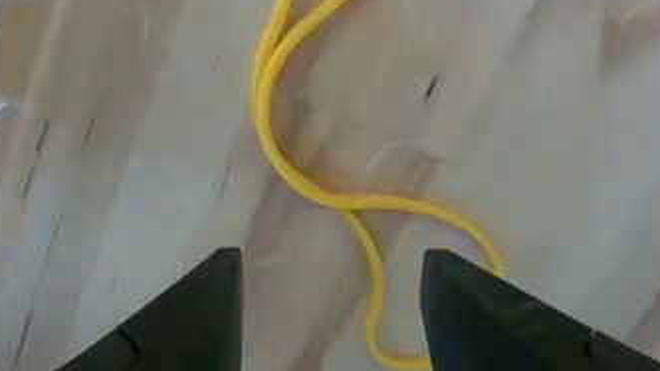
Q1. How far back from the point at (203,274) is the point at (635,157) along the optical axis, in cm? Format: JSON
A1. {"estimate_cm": 5.9}

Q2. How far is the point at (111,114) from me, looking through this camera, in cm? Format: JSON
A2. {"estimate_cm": 11.3}

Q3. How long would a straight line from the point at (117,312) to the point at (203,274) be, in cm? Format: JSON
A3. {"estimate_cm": 4.8}

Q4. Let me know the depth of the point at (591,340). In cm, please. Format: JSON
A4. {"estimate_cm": 7.6}

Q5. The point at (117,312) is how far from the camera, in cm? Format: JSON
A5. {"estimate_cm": 13.1}

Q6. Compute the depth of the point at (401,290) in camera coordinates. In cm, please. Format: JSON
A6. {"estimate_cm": 14.9}

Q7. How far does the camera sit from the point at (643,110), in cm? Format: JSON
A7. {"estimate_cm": 14.6}

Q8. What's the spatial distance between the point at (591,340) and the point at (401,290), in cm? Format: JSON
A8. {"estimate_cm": 7.5}

